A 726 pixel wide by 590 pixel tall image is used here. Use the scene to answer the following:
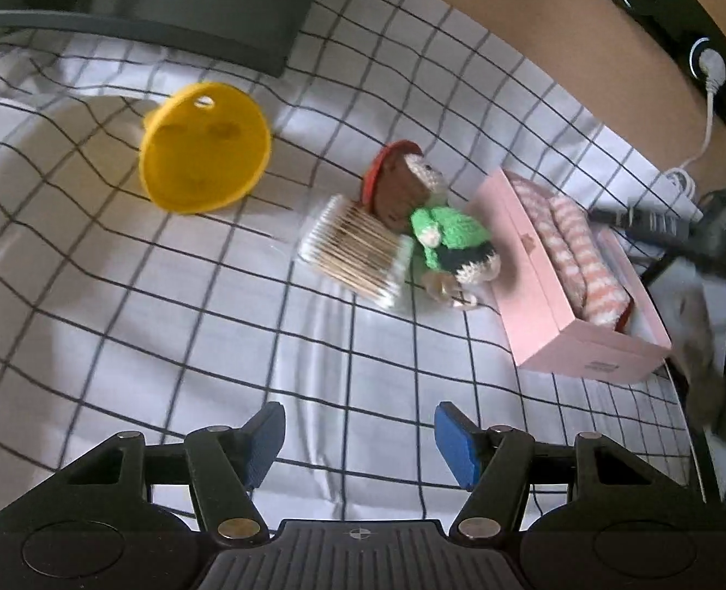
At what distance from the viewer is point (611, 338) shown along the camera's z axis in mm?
301

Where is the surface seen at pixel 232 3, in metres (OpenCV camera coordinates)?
(-0.094, -0.214, 0.233)

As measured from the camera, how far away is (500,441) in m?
0.093

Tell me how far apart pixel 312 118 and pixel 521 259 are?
226 millimetres

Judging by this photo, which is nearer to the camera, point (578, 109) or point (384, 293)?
point (384, 293)

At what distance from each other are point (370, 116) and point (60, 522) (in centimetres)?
38.4

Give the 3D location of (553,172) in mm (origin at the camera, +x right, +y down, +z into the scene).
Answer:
(239, -156, 461)

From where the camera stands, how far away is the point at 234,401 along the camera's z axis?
0.204 m

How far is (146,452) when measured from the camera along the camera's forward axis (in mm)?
77

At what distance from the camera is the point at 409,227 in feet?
1.029

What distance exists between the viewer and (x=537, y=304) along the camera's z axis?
307mm

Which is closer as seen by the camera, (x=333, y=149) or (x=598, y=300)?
(x=598, y=300)

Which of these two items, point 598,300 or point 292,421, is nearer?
point 292,421

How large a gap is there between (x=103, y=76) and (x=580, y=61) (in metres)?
0.504

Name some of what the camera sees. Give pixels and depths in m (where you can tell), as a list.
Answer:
- pink-and-white striped fluffy cloth [576,246]: 0.344 m
- white cable [707,132]
- knitted doll [445,230]: 0.291 m
- open pink box [549,301]: 0.297 m
- wall socket strip [685,34]

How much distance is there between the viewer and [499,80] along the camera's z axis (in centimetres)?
39.8

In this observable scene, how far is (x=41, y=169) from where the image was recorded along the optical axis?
197 mm

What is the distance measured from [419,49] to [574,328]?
318mm
